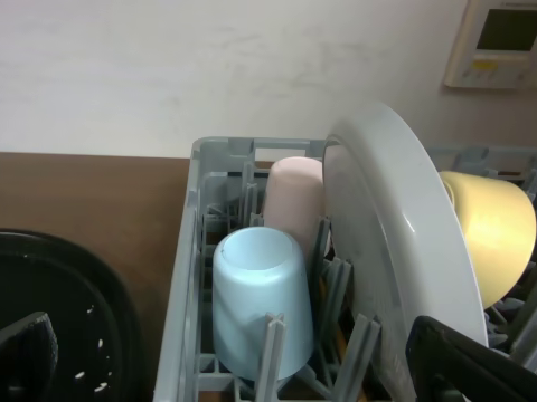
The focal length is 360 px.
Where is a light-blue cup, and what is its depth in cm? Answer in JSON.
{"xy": [260, 286], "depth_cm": 20.8}
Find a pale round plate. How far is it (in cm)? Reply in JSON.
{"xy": [397, 235], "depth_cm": 14.3}
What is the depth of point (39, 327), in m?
0.09
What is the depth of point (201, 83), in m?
0.57
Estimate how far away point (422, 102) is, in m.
0.58
